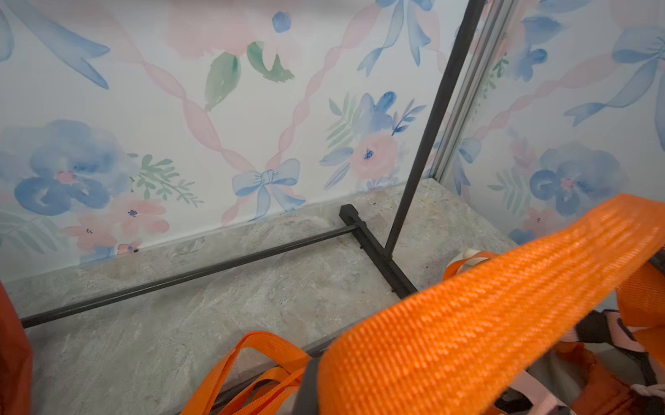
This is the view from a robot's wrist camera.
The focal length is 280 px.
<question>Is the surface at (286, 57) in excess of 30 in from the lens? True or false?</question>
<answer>False</answer>
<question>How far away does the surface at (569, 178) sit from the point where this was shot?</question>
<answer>58.4 cm</answer>
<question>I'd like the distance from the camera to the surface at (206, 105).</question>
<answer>43.7 cm</answer>
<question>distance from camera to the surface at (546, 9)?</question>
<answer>55.7 cm</answer>
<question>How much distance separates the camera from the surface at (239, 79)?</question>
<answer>44.3 cm</answer>
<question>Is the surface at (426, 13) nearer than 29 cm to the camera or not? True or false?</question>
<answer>False</answer>
